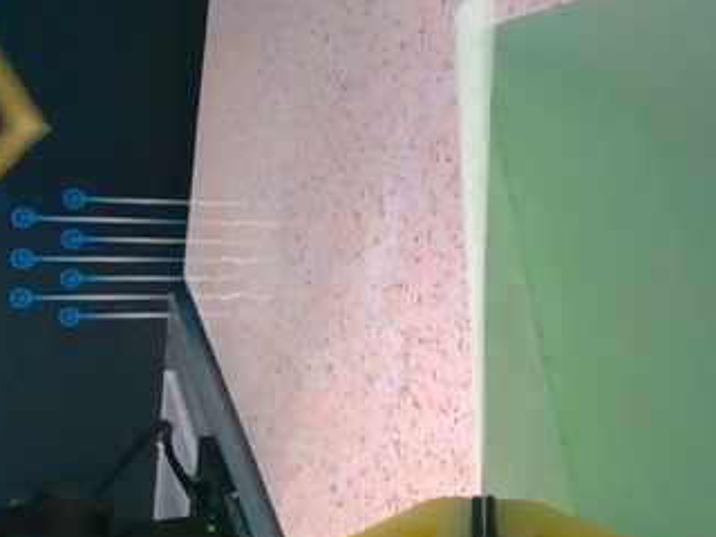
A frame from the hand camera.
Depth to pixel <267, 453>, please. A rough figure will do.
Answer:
About 52 cm.
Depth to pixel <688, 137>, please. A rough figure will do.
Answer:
About 15 cm.
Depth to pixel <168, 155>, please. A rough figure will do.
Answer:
About 79 cm.
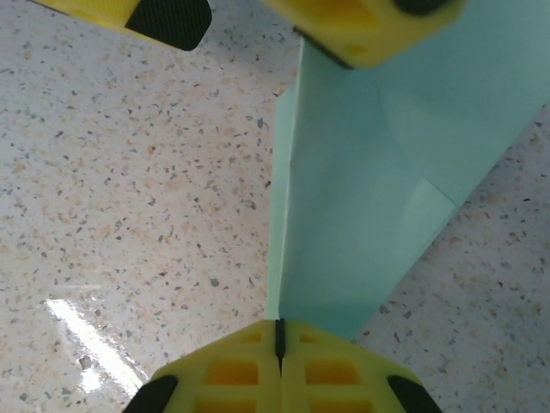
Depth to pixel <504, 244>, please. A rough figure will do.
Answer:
About 14 cm.
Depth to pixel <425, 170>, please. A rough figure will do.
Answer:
About 14 cm.
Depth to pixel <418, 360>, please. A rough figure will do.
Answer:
About 13 cm.
